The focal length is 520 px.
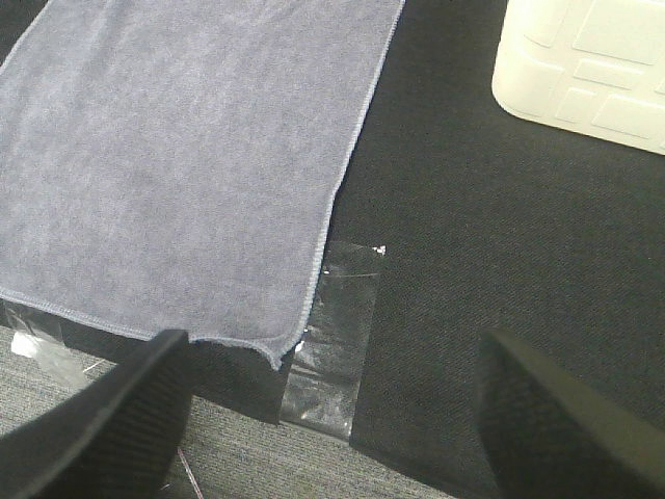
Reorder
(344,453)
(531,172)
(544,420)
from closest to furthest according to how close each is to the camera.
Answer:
(544,420), (344,453), (531,172)

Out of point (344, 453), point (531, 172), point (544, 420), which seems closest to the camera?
point (544, 420)

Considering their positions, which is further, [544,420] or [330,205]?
[330,205]

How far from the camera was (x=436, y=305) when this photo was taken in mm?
339

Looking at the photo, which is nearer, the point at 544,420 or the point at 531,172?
the point at 544,420

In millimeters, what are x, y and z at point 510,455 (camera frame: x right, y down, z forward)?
(34, 43, 101)

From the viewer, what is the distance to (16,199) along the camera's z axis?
1.274 feet

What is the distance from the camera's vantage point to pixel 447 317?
0.335m

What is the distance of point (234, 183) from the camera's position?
38.6 cm

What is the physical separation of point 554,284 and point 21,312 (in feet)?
1.161

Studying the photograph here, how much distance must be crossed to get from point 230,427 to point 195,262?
11.1 centimetres

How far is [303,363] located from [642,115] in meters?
0.274

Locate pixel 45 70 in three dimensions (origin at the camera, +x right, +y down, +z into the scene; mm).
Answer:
(-243, -136, 445)

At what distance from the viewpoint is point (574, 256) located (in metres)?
0.347

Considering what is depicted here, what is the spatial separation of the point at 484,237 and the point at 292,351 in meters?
0.151

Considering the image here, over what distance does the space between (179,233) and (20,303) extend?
4.41 inches

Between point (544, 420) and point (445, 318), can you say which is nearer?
point (544, 420)

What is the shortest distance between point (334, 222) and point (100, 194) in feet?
0.574

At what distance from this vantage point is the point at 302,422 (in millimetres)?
314

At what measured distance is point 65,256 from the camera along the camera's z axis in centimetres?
36.6

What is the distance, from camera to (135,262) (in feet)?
1.186

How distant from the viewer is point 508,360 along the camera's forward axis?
103mm

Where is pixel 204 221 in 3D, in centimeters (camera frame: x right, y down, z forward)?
(-9.2, -0.7, 37.3)
